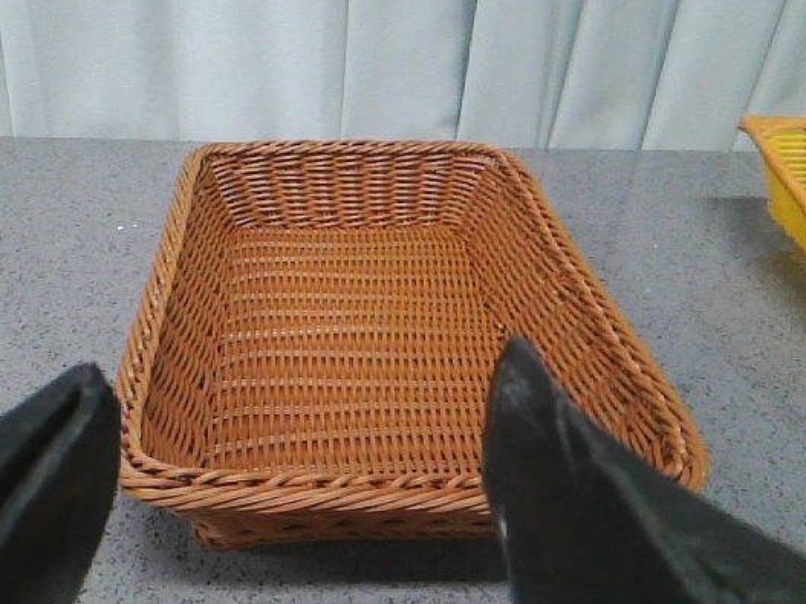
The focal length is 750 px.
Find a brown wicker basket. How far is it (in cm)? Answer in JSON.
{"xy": [409, 479], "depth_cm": 28.1}
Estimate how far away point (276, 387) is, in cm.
40.9
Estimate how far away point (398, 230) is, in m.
0.571
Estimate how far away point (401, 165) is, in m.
0.561
